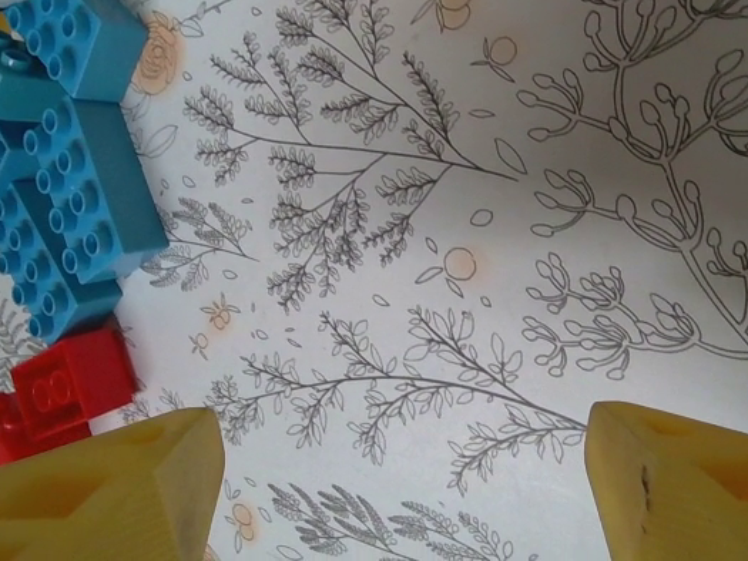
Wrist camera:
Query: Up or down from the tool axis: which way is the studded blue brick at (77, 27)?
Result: up
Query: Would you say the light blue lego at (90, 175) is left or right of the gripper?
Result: left
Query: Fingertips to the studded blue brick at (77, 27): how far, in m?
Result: 0.173 m
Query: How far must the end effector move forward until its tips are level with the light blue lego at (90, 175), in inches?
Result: 4.6 in
